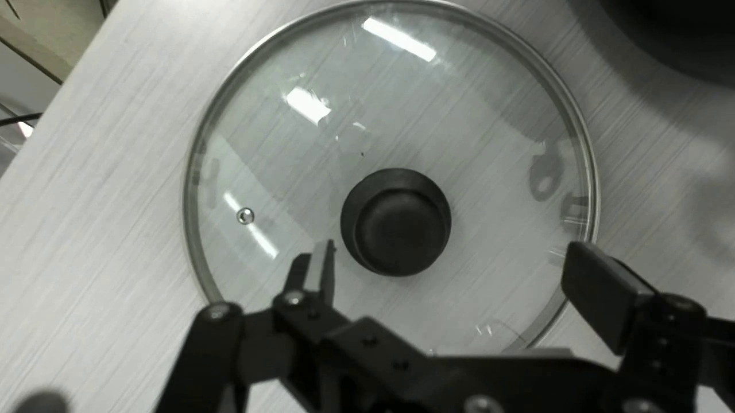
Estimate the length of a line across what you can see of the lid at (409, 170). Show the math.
Actual size ≈ 24.7 cm
Edges: (200, 124), (597, 212)
Apparent size = sqrt((597 - 200)^2 + (212 - 124)^2) = 407 px
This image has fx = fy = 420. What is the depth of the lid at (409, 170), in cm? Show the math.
Distance = focal length * actual size / apparent size = 420 * 24.7 / 407 = 25.5 cm
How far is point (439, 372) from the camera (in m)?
0.083
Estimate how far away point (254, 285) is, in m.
0.269
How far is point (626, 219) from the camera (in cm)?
26.6
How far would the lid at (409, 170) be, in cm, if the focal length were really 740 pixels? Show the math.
Distance = focal length * actual size / apparent size = 740 * 24.7 / 407 = 44.9 cm
